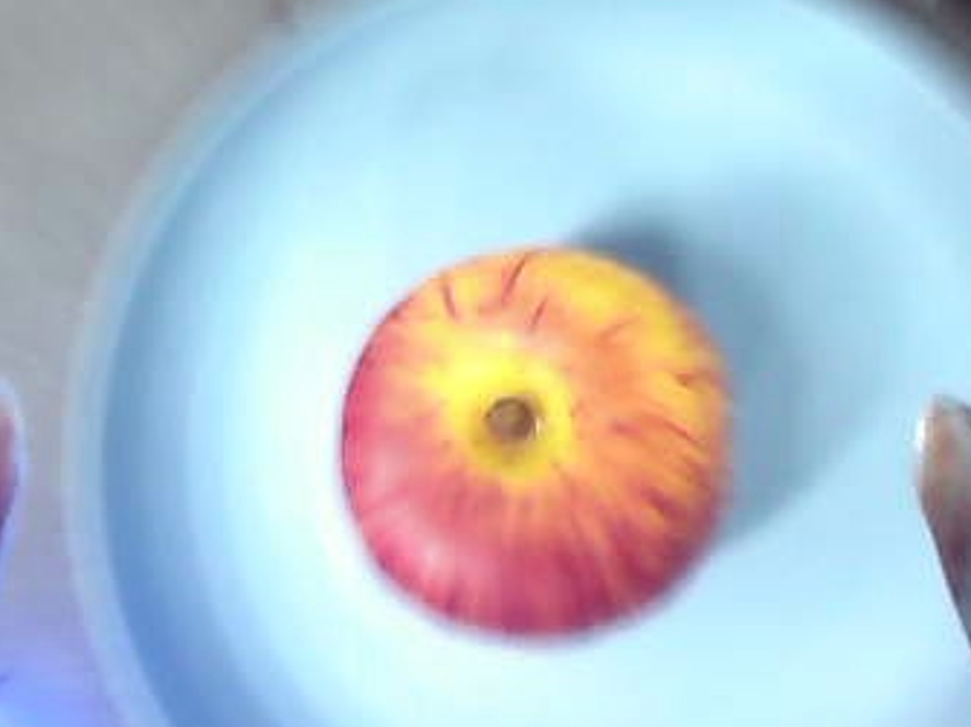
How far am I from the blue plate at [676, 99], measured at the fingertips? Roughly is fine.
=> The gap is 15 centimeters.
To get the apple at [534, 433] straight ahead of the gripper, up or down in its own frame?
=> Move down.
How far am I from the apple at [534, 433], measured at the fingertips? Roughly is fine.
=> The gap is 8 centimeters.
